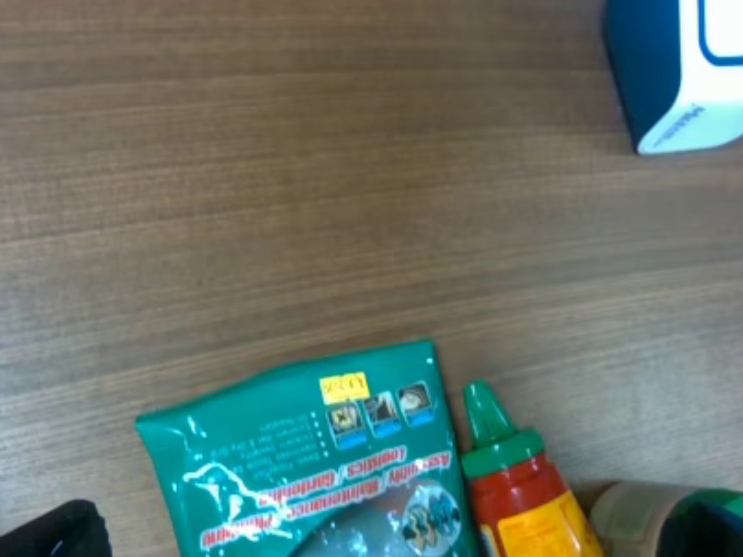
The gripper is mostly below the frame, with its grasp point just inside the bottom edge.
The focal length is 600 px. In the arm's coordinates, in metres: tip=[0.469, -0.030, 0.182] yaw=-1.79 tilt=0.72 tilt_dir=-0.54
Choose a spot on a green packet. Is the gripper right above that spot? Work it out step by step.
Green packet: at (306, 460)
Going straight down, the gripper lands at: (285, 481)
Offset right in the picture ≈ 0.008 m
Offset up in the picture ≈ 0.009 m
Picture right, in the arm's axes = (cos(yaw), sin(yaw)) = (cos(-1.79), sin(-1.79)) = (-0.217, -0.976)
Picture up, in the arm's axes = (-sin(yaw), cos(yaw)) = (0.976, -0.217)
Move = offset right · picture right + offset up · picture up = 0.008 · (-0.217, -0.976) + 0.009 · (0.976, -0.217) = (0.007, -0.010) m
Goal = tip + move = (0.469, -0.030) + (0.007, -0.010) = (0.476, -0.040) m
Length of the move = √(0.007² + (-0.010)²) = 0.012 m
Lined up (within 0.02 m)? 0.012 < 0.02, so yes
